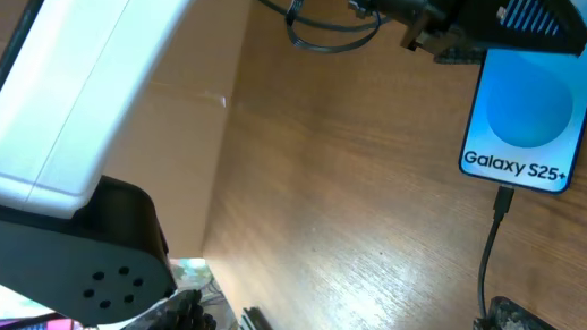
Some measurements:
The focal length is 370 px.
Operator: Need the left-right offset of the phone wrt the fingertips. Report lengths in meters.
Robot: For the phone: 0.130 m to the right.
Operator: From the gripper's perspective, how far above or below its aim is the phone? Report lengths in meters.
Robot: Just 0.022 m up.
Operator: If the gripper moves 0.1 m in the direction it points, is it still short of the phone, or not?
Robot: Yes.
